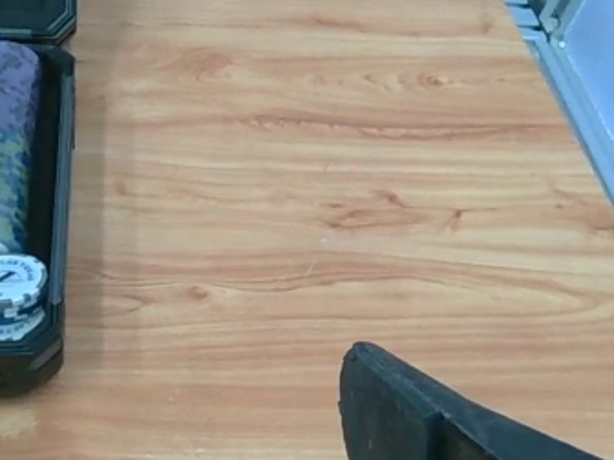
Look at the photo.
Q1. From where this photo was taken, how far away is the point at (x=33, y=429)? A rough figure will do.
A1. around 13 inches

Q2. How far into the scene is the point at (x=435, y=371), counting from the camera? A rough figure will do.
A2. around 16 inches

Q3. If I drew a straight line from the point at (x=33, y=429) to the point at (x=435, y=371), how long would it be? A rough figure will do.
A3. around 8 inches

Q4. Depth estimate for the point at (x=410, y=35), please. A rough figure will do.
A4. around 24 inches

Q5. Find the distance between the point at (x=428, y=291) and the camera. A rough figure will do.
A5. around 18 inches

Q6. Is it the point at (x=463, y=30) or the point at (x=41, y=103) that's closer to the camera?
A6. the point at (x=41, y=103)

